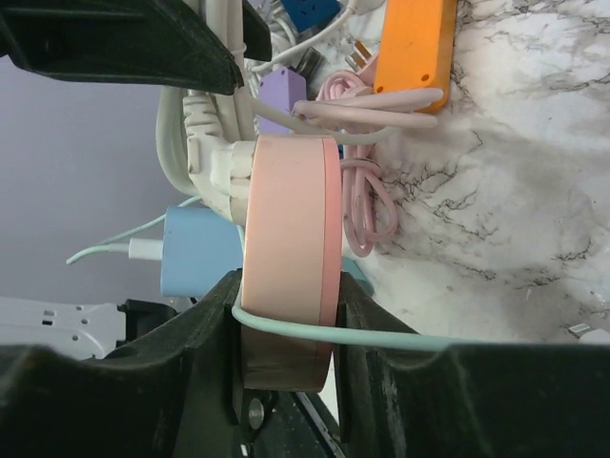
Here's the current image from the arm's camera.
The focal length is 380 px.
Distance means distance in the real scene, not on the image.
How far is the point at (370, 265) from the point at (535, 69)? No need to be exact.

about 19 centimeters

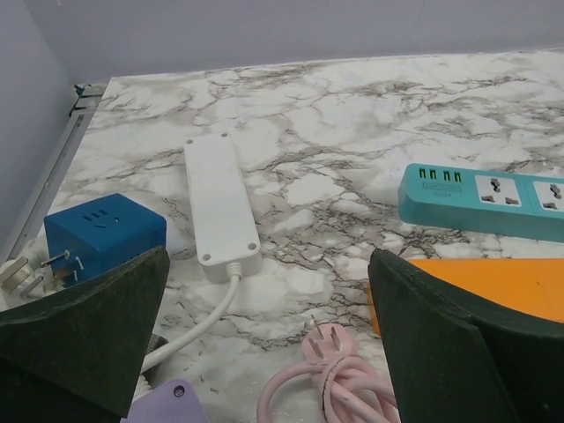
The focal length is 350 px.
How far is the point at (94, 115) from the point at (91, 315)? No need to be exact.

about 43 centimeters

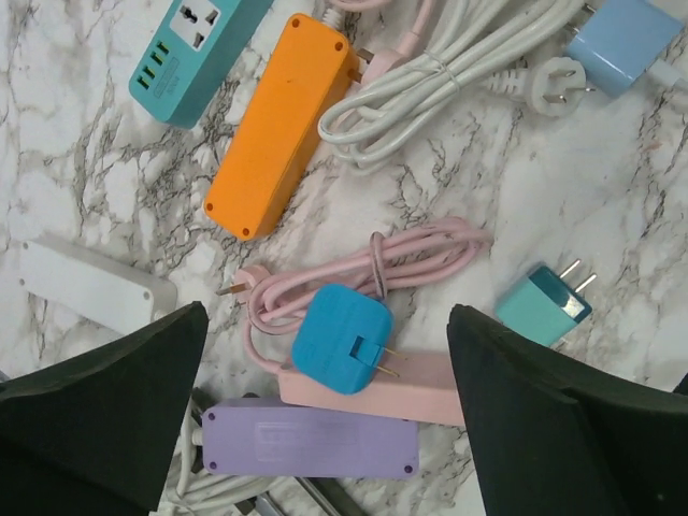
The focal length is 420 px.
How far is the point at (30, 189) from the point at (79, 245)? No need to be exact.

about 8 centimeters

